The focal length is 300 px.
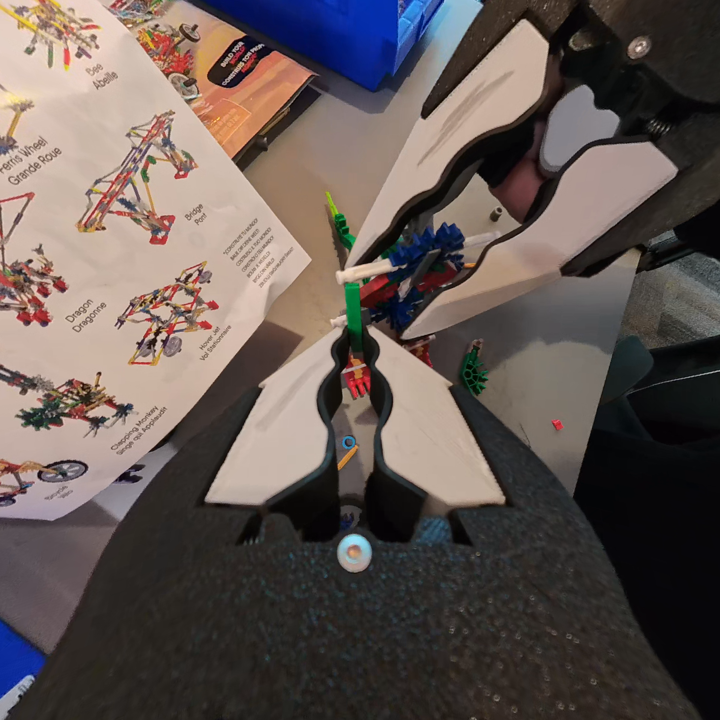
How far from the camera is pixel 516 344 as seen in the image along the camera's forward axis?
278mm

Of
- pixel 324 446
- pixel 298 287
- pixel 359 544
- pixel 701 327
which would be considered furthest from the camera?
pixel 701 327

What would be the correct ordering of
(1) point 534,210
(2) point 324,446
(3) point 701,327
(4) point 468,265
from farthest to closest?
(3) point 701,327 > (4) point 468,265 > (1) point 534,210 > (2) point 324,446

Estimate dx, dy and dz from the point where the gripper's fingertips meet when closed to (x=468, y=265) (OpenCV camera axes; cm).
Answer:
(10.4, -7.5, 13.6)

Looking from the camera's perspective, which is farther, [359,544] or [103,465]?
[103,465]

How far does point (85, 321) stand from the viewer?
114 millimetres

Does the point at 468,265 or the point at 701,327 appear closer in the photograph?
the point at 468,265

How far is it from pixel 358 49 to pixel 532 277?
330 mm

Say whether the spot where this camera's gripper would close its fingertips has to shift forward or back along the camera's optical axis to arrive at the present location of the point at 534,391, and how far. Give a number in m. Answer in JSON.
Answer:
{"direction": "forward", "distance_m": 0.118}

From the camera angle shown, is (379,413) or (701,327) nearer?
(379,413)

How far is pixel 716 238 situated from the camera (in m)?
0.209

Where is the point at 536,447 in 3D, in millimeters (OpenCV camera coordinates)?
(151, 74, 258)

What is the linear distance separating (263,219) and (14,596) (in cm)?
26.9

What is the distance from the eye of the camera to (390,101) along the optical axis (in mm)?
324

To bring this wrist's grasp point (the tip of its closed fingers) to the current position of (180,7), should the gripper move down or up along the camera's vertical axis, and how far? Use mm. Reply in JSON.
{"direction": "up", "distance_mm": 327}

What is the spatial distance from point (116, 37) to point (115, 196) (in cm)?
5.5

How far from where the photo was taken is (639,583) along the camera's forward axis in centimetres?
20.5

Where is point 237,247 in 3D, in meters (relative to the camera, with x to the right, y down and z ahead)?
(-0.060, -0.055, 0.148)

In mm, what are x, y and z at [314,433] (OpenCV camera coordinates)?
(-12, 19, 79)

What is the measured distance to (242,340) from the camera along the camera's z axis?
0.156 m

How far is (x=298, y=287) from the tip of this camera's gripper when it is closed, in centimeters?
12.8

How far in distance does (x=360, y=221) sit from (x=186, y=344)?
8.07 inches

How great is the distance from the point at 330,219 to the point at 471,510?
0.899 feet

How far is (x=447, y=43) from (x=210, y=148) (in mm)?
400

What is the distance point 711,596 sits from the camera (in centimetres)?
17.4

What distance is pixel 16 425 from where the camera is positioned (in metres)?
0.108

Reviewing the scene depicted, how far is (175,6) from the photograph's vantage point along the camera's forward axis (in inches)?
11.55
